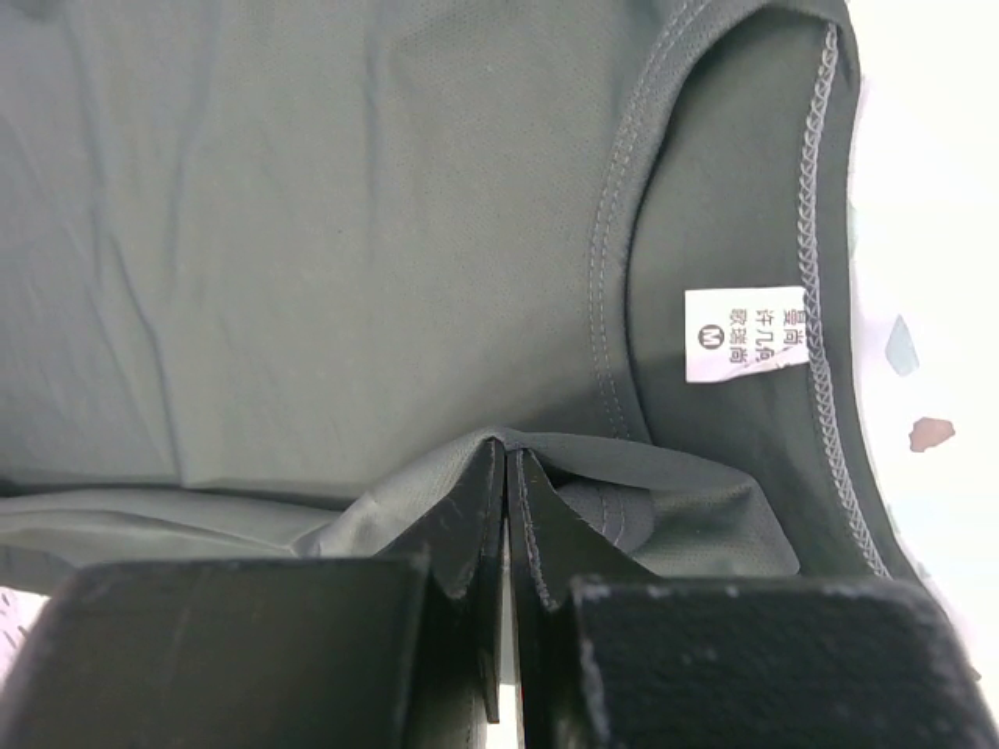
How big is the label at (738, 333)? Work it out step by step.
Physical size ≈ 3.0 cm
Endpoints: (686, 337), (804, 330)
Size in pixels = √((804 - 686)² + (337 - 330)²) = 118 px
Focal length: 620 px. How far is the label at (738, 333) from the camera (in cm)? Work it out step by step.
Depth = focal length × physical size / size in pixels = 620 × 3.0 / 118 = 15.8 cm
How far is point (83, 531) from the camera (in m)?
0.371
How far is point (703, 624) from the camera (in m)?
0.032
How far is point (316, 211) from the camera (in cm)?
21.8
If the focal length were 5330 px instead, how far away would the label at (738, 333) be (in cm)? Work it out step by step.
Depth = focal length × physical size / size in pixels = 5330 × 3.0 / 118 = 135.5 cm
